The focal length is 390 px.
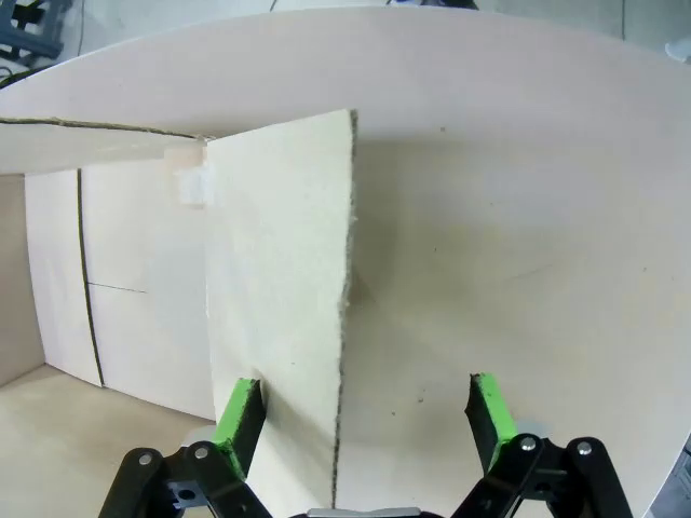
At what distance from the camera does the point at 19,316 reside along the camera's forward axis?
0.355 metres

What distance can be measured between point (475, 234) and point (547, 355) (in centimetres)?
11.2

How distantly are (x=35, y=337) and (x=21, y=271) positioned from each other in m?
0.088

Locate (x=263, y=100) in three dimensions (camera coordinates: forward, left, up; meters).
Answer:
(0.275, 0.063, 0.130)

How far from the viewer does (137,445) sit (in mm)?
292

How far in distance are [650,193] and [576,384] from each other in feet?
0.534

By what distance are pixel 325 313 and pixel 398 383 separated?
19.2cm

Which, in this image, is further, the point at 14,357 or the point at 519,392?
the point at 14,357

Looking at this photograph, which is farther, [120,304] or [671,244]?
[120,304]

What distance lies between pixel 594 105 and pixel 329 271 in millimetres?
243

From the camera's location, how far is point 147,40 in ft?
0.934

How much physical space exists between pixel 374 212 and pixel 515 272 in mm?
111

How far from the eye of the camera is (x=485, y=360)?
28.0 centimetres

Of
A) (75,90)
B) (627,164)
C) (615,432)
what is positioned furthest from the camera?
(75,90)

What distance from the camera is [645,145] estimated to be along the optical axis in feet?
0.723

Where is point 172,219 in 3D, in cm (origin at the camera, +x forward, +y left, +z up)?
(31.0, 14.9, 4.3)

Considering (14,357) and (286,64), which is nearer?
(286,64)

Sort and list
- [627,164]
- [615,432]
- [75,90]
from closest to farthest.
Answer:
[627,164], [615,432], [75,90]

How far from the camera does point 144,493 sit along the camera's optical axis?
0.248 ft

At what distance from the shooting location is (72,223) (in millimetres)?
337

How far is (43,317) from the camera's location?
1.245 ft

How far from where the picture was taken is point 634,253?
0.783 feet

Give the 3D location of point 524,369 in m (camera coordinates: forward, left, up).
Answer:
(0.275, -0.139, -0.078)
